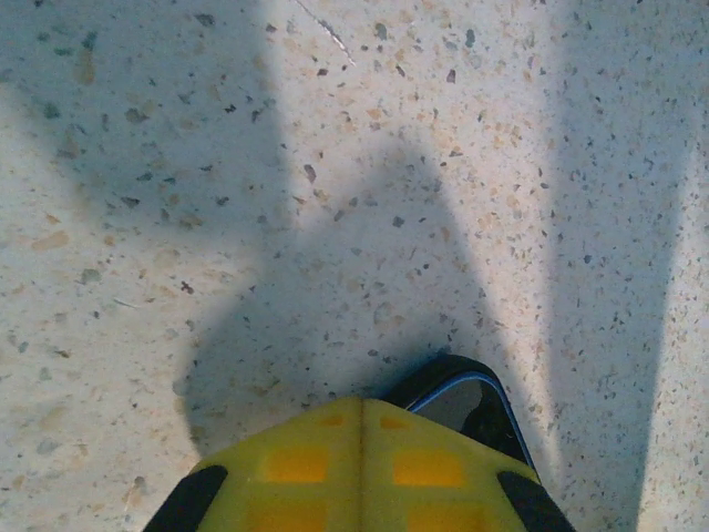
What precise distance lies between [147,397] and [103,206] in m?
0.039

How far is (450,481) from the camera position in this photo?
62 millimetres

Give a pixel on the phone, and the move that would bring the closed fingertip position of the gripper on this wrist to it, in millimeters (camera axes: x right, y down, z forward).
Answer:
[466,399], offset (27, -1, 15)

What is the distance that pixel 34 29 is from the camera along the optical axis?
0.239 feet

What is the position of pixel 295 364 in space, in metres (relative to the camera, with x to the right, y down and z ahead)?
(-0.014, 0.023, 0.100)

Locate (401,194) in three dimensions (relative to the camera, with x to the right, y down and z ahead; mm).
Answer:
(12, -18, 108)

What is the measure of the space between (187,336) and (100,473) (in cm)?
3.1

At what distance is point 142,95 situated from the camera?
0.081 meters

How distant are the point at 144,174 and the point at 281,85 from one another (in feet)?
0.112

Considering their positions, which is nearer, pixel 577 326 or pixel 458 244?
pixel 458 244

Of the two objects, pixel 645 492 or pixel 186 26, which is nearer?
pixel 186 26

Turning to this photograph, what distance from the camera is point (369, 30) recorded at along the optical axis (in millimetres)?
100

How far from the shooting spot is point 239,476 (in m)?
0.062

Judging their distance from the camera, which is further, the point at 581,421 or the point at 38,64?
the point at 581,421

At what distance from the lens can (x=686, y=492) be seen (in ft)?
0.608

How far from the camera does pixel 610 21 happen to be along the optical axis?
13.5 cm

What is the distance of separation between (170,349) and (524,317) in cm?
10.0

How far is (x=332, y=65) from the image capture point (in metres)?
0.097
